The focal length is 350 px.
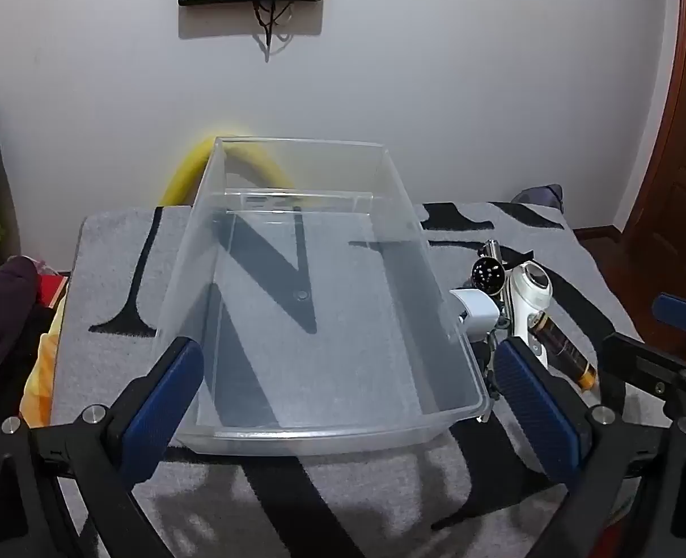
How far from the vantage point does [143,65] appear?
74.7 centimetres

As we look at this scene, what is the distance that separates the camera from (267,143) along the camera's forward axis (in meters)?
0.293

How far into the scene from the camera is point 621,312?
11.85 inches

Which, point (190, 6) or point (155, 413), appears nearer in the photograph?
point (155, 413)

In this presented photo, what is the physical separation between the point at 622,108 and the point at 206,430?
2017 millimetres

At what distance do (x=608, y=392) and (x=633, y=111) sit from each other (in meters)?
1.898

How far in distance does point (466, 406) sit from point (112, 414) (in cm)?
16.0

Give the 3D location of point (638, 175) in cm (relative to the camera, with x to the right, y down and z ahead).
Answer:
(176.2, -55.4, 144.2)

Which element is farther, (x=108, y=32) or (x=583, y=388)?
(x=108, y=32)

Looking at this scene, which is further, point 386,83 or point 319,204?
point 386,83

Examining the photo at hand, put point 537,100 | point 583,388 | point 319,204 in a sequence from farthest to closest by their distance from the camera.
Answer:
point 537,100 → point 319,204 → point 583,388

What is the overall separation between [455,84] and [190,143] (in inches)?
35.19

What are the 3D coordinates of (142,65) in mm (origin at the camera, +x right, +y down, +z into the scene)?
(-595, -598, 746)

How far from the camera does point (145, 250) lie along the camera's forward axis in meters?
0.277

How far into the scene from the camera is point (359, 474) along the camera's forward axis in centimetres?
18.3

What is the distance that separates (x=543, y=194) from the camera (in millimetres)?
1170

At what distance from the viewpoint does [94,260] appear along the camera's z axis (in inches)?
10.20

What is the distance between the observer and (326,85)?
93.1 cm

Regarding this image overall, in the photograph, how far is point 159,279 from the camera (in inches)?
10.30

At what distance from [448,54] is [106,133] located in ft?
3.731

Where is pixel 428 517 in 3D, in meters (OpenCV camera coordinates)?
(0.048, 0.140, 0.164)

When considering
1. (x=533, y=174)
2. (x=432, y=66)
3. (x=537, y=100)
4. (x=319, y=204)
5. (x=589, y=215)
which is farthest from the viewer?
(x=589, y=215)

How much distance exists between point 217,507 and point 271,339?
0.125 meters
